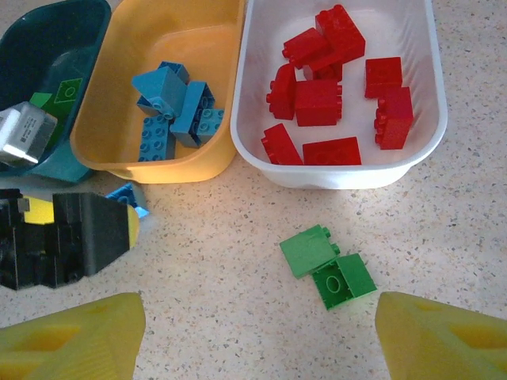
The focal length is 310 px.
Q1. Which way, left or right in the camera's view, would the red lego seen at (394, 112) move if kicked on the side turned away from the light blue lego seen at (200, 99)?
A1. Left.

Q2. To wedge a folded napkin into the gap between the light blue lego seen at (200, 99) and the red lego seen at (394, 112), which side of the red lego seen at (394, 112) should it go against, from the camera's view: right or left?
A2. Left.

